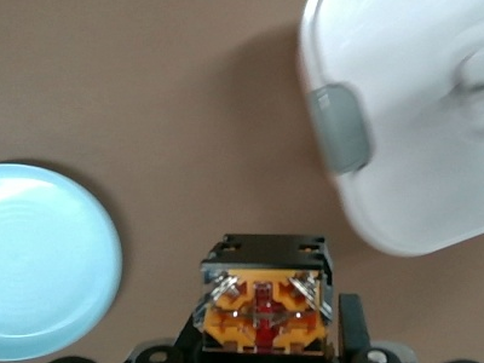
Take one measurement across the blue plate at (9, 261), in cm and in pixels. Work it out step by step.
Physical size ~ 18.5 cm
Edge pixels: (19, 165), (19, 359)
Apparent size = 359 - 165 = 194 px
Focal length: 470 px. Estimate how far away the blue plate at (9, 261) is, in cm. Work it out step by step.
Depth = focal length * physical size / apparent size = 470 * 18.5 / 194 = 44.8 cm
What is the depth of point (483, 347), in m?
0.576
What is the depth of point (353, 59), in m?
0.343
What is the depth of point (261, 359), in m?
0.116
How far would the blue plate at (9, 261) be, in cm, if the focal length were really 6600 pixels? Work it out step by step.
Depth = focal length * physical size / apparent size = 6600 * 18.5 / 194 = 629.4 cm
